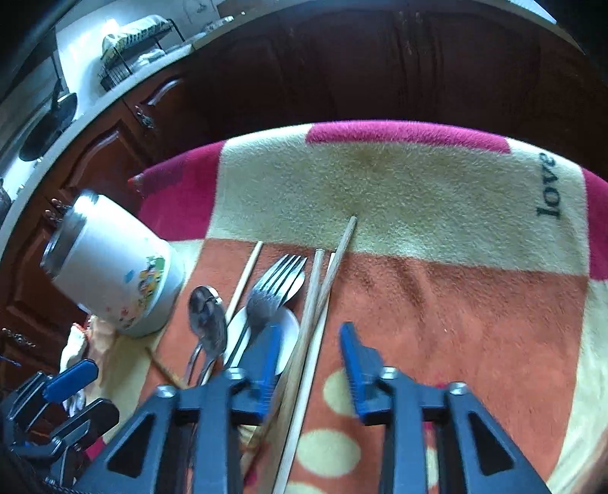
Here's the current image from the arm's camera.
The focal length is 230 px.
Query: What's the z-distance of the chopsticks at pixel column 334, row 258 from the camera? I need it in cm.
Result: 15.8 centimeters.
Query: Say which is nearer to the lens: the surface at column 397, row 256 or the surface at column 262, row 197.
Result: The surface at column 397, row 256.
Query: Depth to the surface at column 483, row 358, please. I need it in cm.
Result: 10.2 centimeters.
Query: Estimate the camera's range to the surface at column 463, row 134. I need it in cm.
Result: 12.0 centimeters.
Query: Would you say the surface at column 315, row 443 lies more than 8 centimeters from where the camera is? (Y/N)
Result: Y.
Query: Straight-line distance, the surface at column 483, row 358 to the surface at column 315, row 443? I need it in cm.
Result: 11.1 centimeters.
